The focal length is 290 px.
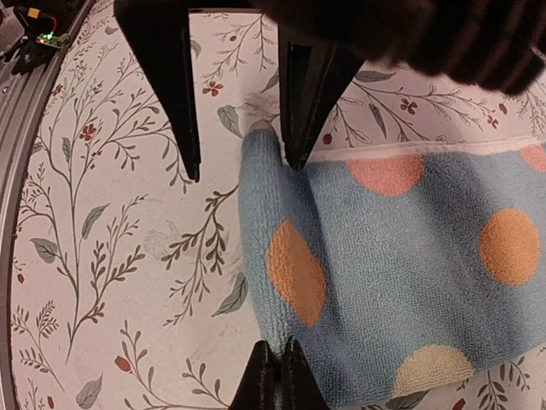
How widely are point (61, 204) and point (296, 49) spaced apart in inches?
7.10

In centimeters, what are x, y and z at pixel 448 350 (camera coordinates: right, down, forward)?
(8.6, 7.3, 11.3)

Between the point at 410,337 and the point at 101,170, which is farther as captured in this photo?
the point at 101,170

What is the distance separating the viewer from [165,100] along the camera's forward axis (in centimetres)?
8.9

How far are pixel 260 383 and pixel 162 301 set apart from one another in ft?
0.306

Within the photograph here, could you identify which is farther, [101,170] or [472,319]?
[101,170]

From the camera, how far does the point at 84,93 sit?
20.8 centimetres

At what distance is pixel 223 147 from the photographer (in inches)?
6.89

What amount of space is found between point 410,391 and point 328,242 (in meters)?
0.088

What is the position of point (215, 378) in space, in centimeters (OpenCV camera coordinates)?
(-2.9, 8.7, 12.5)

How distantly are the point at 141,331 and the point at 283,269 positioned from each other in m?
0.093

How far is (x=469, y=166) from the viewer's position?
0.155 metres

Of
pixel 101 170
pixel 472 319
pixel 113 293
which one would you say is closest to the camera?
pixel 472 319

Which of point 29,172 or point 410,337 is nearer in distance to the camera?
point 410,337

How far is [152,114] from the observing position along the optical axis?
7.48 inches

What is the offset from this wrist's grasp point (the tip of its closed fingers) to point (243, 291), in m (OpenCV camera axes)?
(-0.017, -0.008, 0.048)

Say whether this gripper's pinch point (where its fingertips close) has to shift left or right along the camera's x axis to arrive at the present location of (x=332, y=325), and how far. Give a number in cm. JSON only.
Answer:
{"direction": "right", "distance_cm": 2.5}

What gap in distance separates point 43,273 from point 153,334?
9.4 centimetres

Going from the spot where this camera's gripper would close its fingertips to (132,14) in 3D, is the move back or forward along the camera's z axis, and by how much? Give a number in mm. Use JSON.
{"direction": "back", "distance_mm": 30}

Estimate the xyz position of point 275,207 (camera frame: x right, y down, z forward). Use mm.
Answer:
(0, 2, 115)

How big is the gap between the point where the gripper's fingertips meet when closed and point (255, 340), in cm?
4.3

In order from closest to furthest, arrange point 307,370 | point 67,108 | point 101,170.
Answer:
1. point 307,370
2. point 101,170
3. point 67,108

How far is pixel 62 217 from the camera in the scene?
0.162m

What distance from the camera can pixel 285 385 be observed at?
0.067m

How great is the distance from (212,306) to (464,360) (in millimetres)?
133

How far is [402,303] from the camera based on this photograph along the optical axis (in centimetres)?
12.7

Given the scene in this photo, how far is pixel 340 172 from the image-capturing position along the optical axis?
16.0 cm
